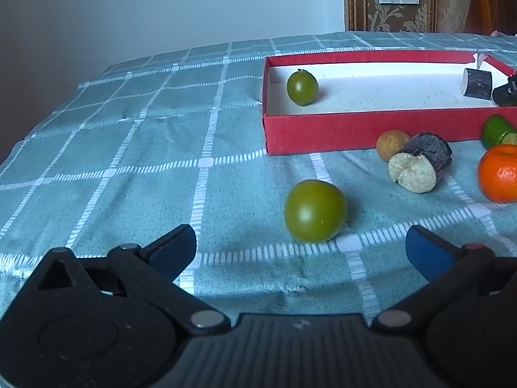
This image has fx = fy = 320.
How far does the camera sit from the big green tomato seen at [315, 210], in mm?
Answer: 159 mm
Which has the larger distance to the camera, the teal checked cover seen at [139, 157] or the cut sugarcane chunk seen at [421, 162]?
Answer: The teal checked cover
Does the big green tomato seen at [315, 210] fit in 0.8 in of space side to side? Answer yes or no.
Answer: No
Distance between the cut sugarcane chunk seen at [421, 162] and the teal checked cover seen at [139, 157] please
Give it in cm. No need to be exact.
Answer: 23 cm
